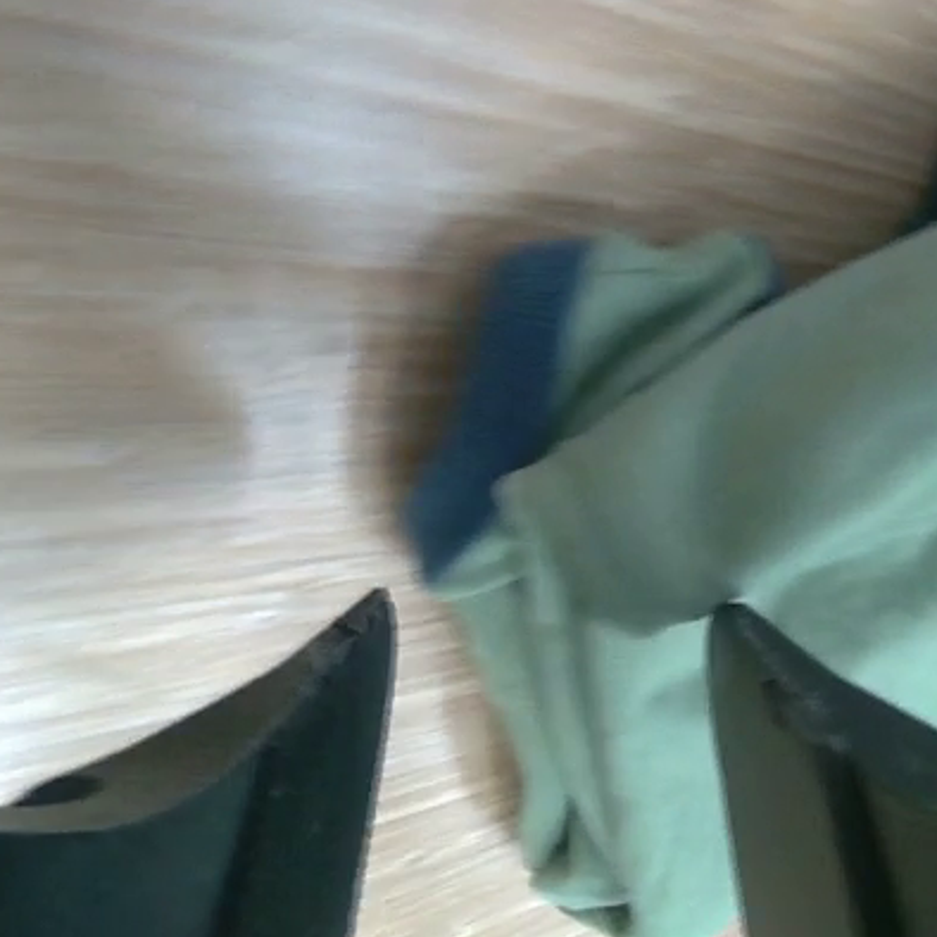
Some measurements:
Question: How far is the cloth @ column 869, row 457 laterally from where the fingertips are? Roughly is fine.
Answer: right: 5 cm

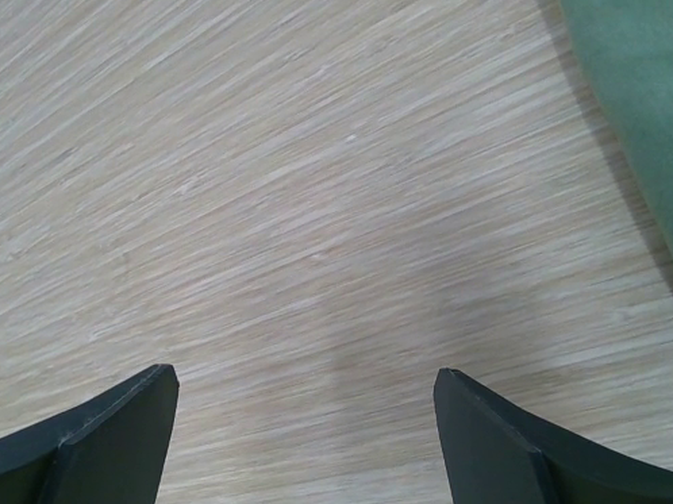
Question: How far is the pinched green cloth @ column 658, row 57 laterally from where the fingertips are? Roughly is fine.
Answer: right: 11 cm

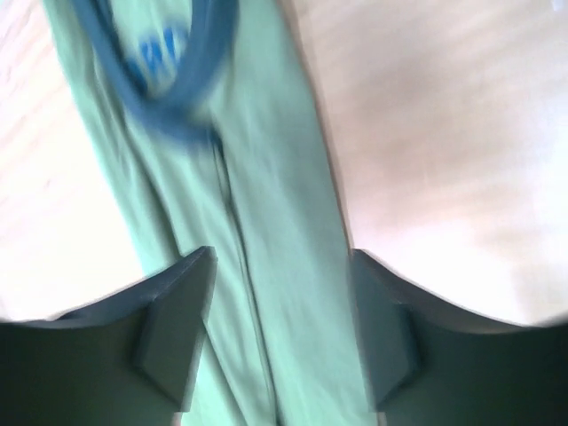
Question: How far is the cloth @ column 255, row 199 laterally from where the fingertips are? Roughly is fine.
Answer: left: 2 cm

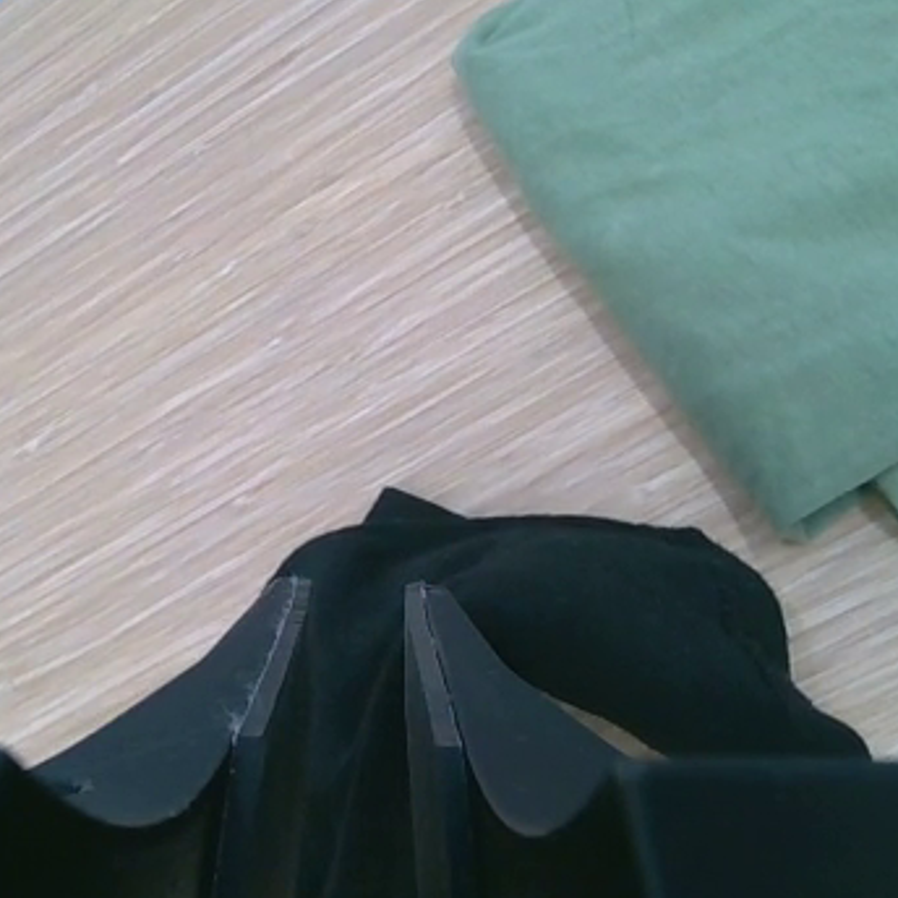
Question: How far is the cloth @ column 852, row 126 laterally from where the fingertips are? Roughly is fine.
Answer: right: 12 cm

